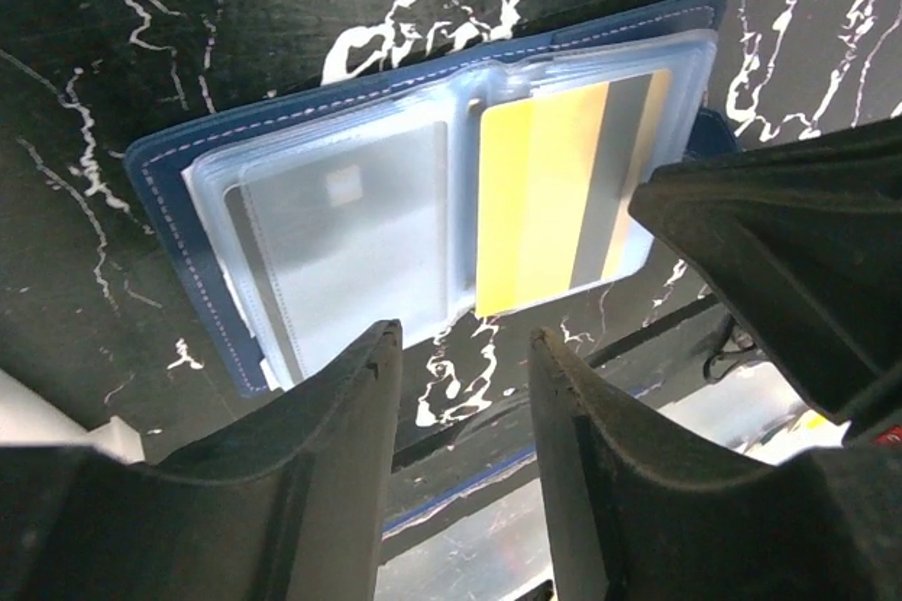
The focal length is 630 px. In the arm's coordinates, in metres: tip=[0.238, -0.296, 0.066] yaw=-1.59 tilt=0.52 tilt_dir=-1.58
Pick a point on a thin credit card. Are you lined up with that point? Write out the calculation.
Thin credit card: at (565, 144)
Spot straight below the gripper: (396, 236)
Error right in the image ≈ 0.049 m
Error up in the image ≈ 0.016 m
Image right, in the arm's axes = (cos(yaw), sin(yaw)) = (cos(-1.59), sin(-1.59)) = (-0.019, -1.000)
Image up, in the arm's axes = (-sin(yaw), cos(yaw)) = (1.000, -0.019)
Move = error right * image right + error up * image up = 0.049 * (-0.019, -1.000) + 0.016 * (1.000, -0.019) = (0.015, -0.049) m
Target = tip + move = (0.238, -0.296) + (0.015, -0.049) = (0.253, -0.345) m
Distance to move = sqrt(0.015^2 + (-0.049)^2) = 0.051 m
Lined up (within 0.02 m)? 0.051 >= 0.02, so no
